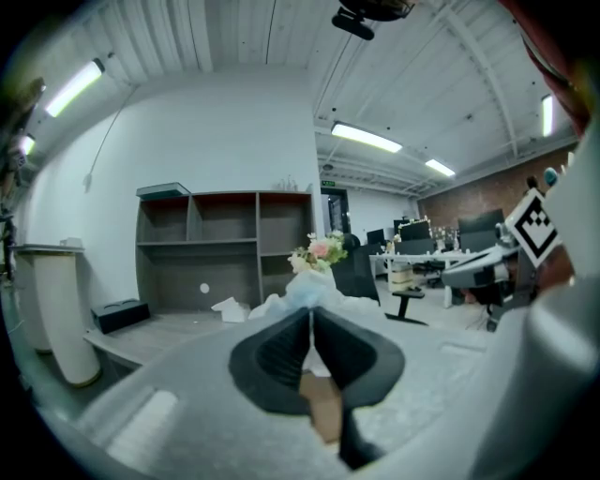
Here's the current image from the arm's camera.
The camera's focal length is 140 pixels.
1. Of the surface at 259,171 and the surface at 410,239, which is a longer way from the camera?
surface at 410,239
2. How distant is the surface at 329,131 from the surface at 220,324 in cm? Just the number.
232.1
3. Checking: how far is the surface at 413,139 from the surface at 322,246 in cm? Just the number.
301.9
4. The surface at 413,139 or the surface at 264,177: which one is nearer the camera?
surface at 264,177
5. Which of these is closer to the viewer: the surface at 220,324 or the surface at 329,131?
surface at 220,324
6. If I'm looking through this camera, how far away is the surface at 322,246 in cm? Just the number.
39.2
